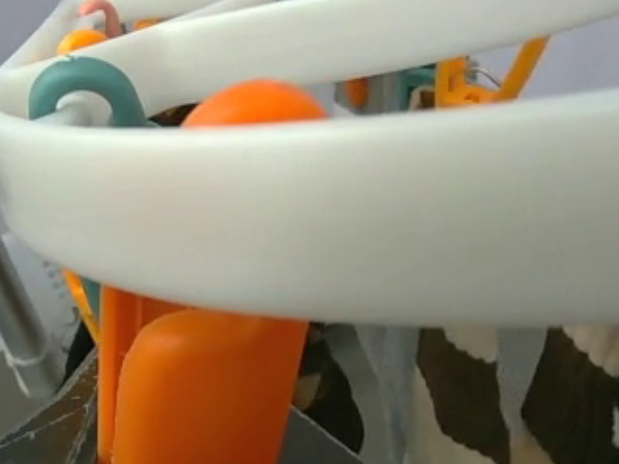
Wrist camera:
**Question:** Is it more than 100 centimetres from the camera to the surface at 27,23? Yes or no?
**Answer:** no

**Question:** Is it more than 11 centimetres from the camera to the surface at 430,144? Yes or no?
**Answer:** no

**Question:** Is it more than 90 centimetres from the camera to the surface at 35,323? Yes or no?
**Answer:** no

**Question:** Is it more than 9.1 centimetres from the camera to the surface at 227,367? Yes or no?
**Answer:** no

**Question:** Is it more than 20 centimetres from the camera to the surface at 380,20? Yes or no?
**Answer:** no

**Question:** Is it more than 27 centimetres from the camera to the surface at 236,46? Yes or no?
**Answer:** no

